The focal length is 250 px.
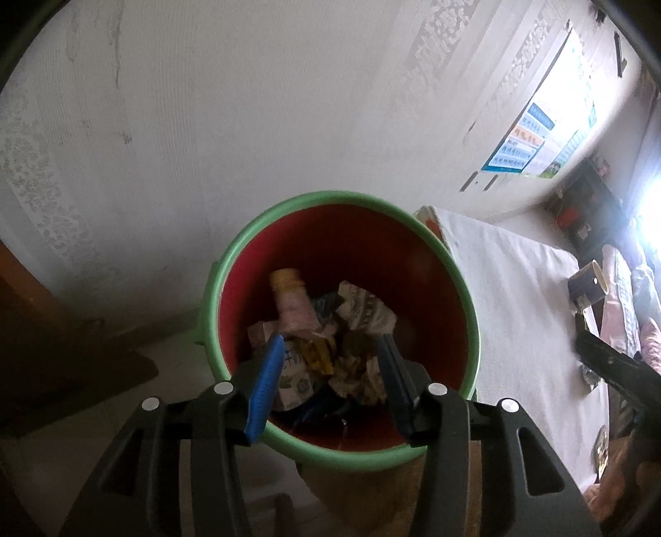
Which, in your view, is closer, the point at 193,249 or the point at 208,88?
the point at 208,88

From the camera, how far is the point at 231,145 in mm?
256

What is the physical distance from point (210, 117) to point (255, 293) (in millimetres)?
204

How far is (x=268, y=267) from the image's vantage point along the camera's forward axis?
0.263 metres

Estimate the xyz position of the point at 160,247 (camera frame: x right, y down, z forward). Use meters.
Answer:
(-0.264, -0.048, 0.326)

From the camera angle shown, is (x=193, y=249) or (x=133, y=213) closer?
(x=133, y=213)

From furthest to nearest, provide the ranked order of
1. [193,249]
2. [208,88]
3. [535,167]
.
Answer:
[535,167]
[193,249]
[208,88]

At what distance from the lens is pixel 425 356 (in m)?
0.260

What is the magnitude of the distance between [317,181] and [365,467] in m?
0.379

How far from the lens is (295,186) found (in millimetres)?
372

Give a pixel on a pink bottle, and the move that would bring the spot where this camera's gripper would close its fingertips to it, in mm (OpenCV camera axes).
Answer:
[293,306], offset (-40, -5, 143)

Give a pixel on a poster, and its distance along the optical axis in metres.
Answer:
[525, 145], 0.568 metres

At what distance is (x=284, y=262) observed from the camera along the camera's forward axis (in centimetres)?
27.9

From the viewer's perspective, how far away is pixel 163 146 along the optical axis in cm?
20.6

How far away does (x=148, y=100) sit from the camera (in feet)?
0.495

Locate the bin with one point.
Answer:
(265, 236)

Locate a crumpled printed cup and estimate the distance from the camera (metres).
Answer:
[366,310], 0.305 metres

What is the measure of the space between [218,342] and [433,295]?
214 millimetres

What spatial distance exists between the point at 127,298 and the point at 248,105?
0.400 meters

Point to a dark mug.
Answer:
[589,285]

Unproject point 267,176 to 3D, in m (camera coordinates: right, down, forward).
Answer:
(-0.089, -0.143, 0.328)

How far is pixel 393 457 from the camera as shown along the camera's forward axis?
0.419 ft
